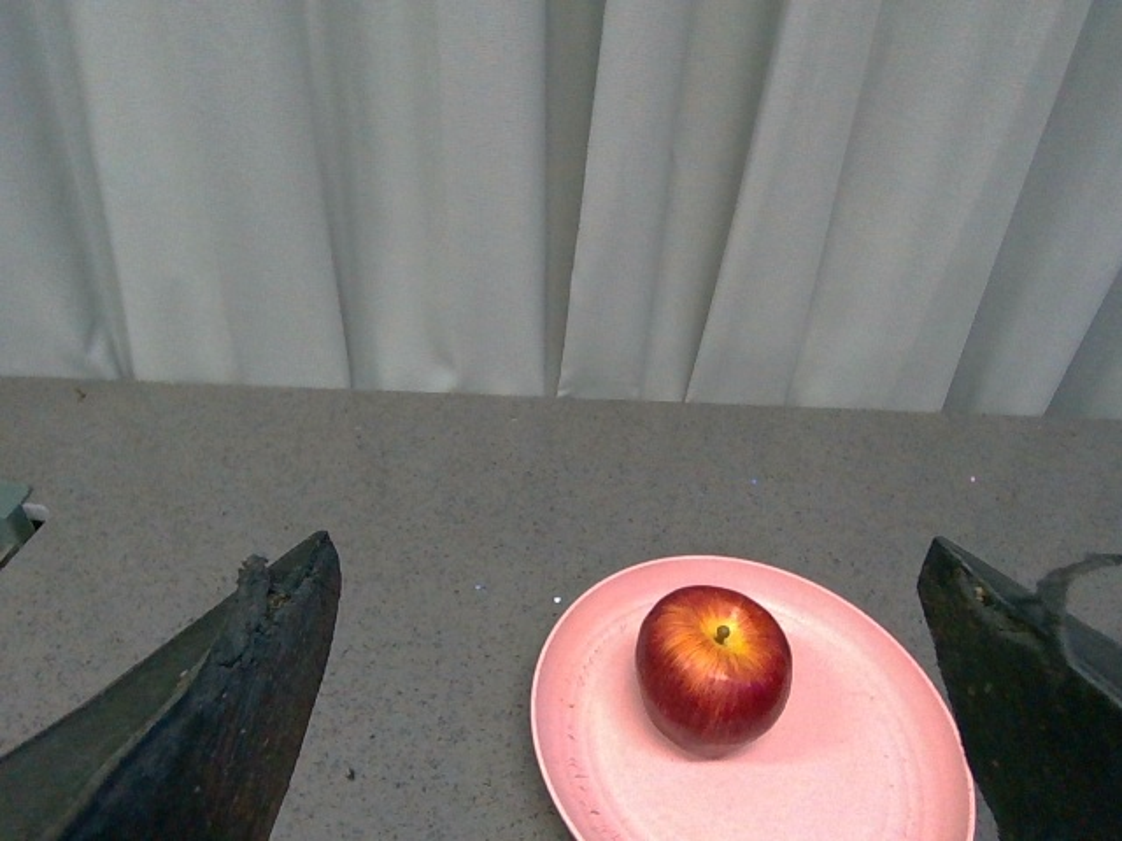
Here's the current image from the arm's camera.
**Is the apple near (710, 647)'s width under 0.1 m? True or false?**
True.

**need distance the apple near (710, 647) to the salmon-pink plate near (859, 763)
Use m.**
It's about 0.112 m.

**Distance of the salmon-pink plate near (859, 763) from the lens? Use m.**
Its depth is about 0.369 m.

